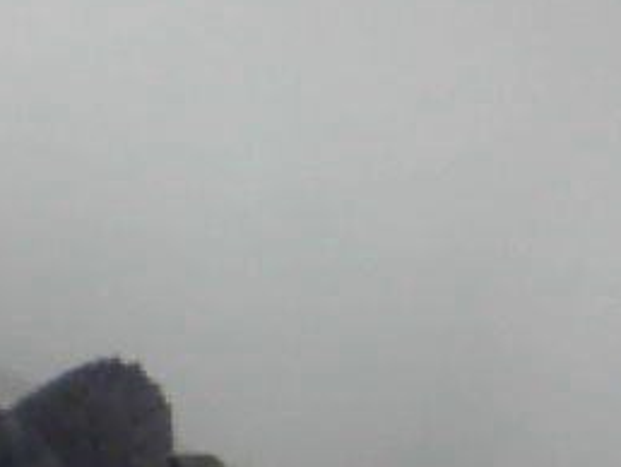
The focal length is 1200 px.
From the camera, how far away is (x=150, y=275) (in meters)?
0.336

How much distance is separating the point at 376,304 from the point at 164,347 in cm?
6.4

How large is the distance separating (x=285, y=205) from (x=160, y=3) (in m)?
0.077

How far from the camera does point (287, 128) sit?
36.8cm

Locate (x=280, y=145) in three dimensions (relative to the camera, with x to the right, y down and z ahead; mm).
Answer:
(-9, -26, 364)

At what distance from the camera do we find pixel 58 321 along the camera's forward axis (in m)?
0.324

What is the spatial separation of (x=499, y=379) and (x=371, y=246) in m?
0.053

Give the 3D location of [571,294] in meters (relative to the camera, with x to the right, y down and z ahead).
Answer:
(0.078, 0.019, 0.380)

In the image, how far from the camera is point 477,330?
363 millimetres

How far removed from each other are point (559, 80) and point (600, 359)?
10.1cm

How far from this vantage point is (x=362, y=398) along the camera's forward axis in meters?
0.345

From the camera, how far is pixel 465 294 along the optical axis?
0.367 m

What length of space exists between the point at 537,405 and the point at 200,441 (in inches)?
3.95

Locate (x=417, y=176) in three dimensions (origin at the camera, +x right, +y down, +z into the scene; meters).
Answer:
(0.033, -0.017, 0.379)

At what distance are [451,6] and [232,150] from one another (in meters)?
0.110

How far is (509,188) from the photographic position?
0.390 m

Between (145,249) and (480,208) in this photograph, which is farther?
(480,208)

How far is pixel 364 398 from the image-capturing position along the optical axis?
13.57 inches

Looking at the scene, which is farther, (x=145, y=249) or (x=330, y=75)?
(x=330, y=75)

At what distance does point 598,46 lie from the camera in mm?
436
